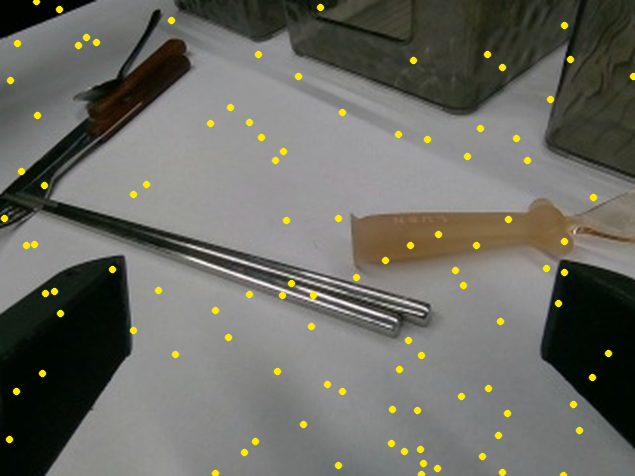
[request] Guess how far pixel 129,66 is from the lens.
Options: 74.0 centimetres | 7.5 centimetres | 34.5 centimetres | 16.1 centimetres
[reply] 34.5 centimetres
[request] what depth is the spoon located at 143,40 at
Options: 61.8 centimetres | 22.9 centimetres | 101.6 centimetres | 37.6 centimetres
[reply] 37.6 centimetres
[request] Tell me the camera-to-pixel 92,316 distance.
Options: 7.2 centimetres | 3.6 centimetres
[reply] 7.2 centimetres
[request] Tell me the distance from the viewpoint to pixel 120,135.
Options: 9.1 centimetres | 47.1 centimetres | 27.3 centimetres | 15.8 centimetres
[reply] 27.3 centimetres
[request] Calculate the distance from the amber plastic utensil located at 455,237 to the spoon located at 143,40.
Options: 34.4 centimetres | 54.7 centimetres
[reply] 34.4 centimetres
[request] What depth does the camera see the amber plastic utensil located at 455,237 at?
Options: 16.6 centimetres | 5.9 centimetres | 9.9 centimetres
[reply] 16.6 centimetres
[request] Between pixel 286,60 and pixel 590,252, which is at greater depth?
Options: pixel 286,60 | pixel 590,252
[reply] pixel 286,60
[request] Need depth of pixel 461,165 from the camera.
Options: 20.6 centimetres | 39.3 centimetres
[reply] 20.6 centimetres
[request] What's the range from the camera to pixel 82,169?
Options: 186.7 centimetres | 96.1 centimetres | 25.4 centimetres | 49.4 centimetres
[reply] 25.4 centimetres
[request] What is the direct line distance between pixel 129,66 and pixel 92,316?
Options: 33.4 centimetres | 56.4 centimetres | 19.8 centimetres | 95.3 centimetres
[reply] 33.4 centimetres
